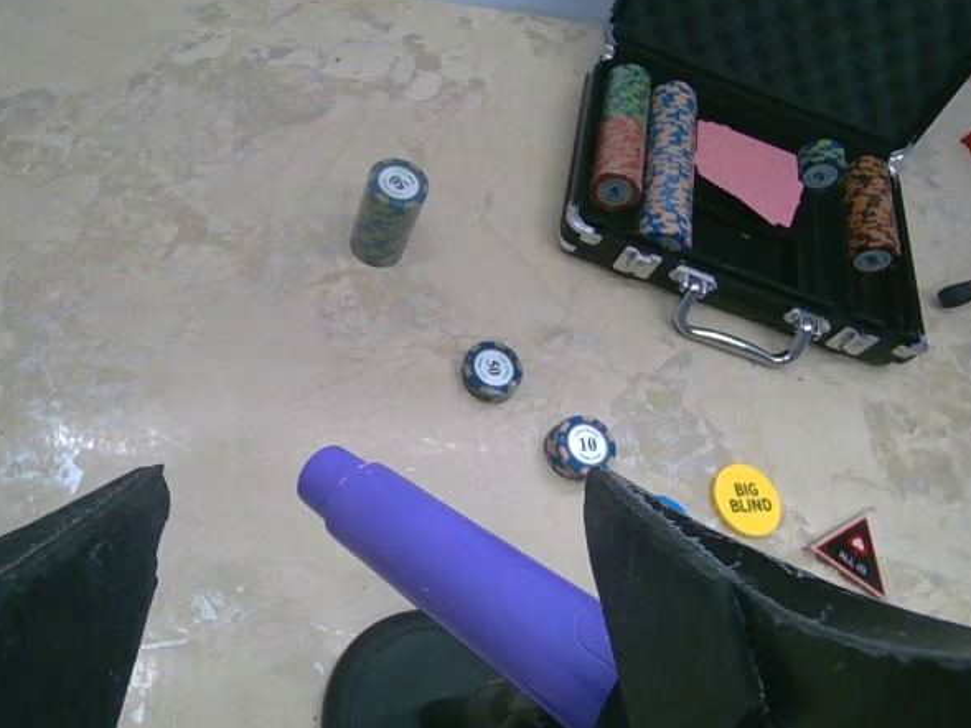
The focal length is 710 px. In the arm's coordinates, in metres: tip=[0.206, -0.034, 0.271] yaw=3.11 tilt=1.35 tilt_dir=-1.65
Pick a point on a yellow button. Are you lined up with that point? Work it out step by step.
Yellow button: pixel (744, 491)
Where the gripper would land if it went straight down: (285, 646)
Offset right in the picture ~ 0.298 m
Offset up in the picture ~ 0.107 m
Picture right, in the arm's axes = (cos(yaw), sin(yaw)) = (cos(3.11), sin(3.11)) = (-1.000, 0.032)
Picture up, in the arm's axes = (-sin(yaw), cos(yaw)) = (-0.032, -1.000)
Move = offset right * picture right + offset up * picture up = 0.298 * (-1.000, 0.032) + 0.107 * (-0.032, -1.000) = (-0.301, -0.097) m
Target = tip + move = (0.206, -0.034) + (-0.301, -0.097) = (-0.095, -0.131) m
Distance to move = sqrt((-0.301)**2 + (-0.097)**2) = 0.316 m
Lined up (within 0.02 m)? 0.316 >= 0.02, so no
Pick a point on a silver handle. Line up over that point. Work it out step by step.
Silver handle: pixel (696, 284)
Where the gripper would land if it went straight down: (285, 646)
Offset right in the picture ~ 0.271 m
Offset up in the picture ~ 0.252 m
Picture right, in the arm's axes = (cos(yaw), sin(yaw)) = (cos(3.11), sin(3.11)) = (-1.000, 0.032)
Picture up, in the arm's axes = (-sin(yaw), cos(yaw)) = (-0.032, -1.000)
Move = offset right * picture right + offset up * picture up = 0.271 * (-1.000, 0.032) + 0.252 * (-0.032, -1.000) = (-0.279, -0.243) m
Target = tip + move = (0.206, -0.034) + (-0.279, -0.243) = (-0.073, -0.277) m
Distance to move = sqrt((-0.279)**2 + (-0.243)**2) = 0.370 m
Lined up already (within 0.02 m)? 0.370 >= 0.02, so no
